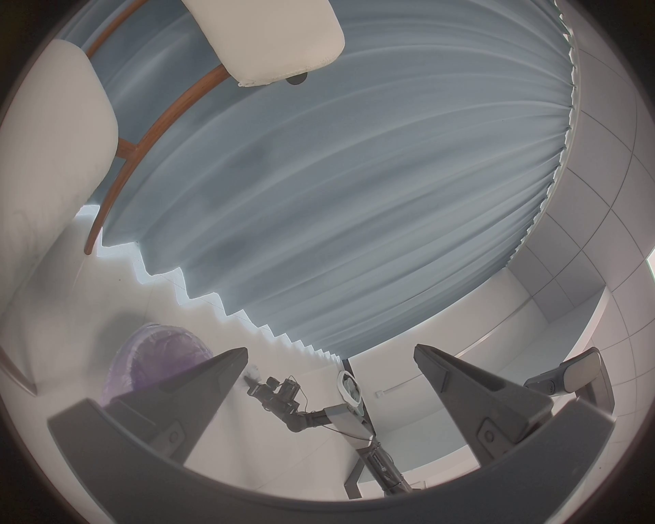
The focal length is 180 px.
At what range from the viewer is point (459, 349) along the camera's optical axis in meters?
1.669

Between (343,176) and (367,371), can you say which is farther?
(367,371)

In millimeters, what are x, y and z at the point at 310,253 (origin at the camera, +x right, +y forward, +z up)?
(-69, 735, 39)

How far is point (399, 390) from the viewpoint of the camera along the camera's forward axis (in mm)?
1696

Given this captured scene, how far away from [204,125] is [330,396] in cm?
181.5

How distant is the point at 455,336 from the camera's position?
69.03 inches

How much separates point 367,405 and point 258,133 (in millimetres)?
2515

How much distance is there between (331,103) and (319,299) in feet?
2.786

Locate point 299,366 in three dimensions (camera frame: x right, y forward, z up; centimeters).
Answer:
(-20.4, 117.9, -76.4)

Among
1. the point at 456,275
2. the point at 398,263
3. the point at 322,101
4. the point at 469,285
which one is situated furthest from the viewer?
the point at 469,285

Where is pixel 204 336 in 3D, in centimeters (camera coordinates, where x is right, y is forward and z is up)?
(-53.3, 63.7, -31.9)

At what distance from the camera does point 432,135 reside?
0.444 meters

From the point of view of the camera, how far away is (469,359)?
5.114 feet

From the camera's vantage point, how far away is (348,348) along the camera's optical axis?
176.9cm

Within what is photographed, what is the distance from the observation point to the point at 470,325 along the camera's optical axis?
1.733 m

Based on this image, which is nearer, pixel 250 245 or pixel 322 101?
pixel 322 101

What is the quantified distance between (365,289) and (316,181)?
26.75 inches

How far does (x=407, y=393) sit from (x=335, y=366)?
3.005 feet

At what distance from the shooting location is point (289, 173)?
0.406m

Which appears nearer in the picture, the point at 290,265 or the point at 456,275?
the point at 290,265

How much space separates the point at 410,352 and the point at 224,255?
2190mm

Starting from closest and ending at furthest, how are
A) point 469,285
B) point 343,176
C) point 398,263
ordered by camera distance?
point 343,176
point 398,263
point 469,285

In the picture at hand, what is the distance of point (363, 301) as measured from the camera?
108.3 centimetres
